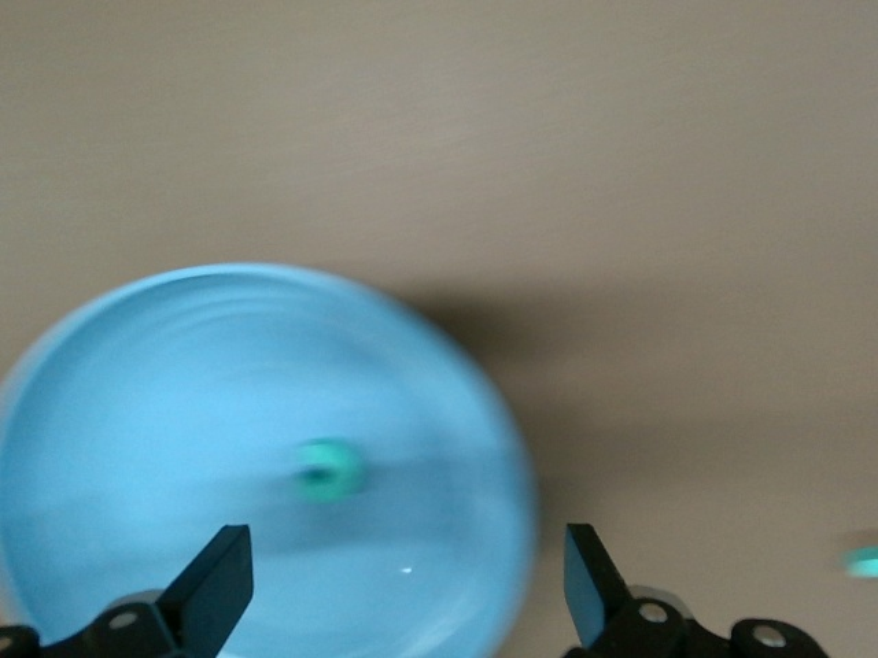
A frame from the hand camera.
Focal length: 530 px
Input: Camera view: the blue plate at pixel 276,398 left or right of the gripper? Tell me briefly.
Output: Left!
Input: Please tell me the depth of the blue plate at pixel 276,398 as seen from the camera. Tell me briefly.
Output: Roughly 20.4 centimeters.
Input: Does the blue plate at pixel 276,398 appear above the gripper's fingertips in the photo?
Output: Yes.
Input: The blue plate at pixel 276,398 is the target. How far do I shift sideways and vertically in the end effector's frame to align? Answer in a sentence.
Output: It's 5.4 centimeters left and 3.4 centimeters up in the gripper's frame.
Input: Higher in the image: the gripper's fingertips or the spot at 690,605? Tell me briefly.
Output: The gripper's fingertips are higher in the image.
